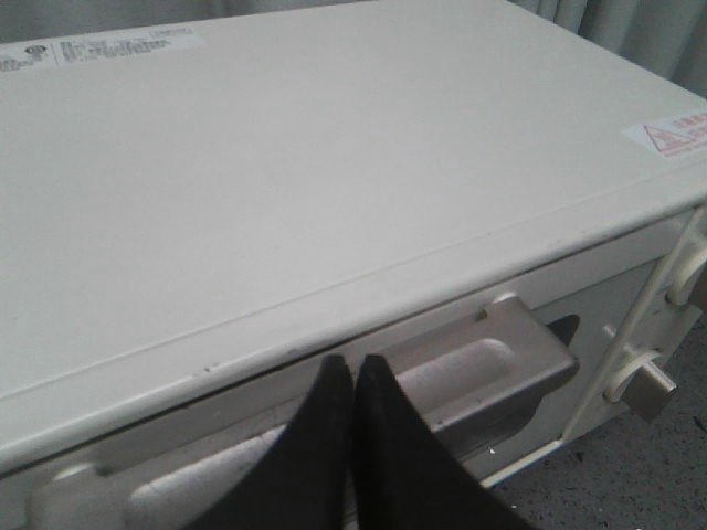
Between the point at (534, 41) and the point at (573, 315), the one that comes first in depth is the point at (573, 315).
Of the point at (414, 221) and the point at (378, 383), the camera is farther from the point at (414, 221).
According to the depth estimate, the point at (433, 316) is 14.5 cm from the camera.
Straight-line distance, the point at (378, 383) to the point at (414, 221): 6.8 cm.
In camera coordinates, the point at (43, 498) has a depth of 11.1 cm.
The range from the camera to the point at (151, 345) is 12.1 cm.
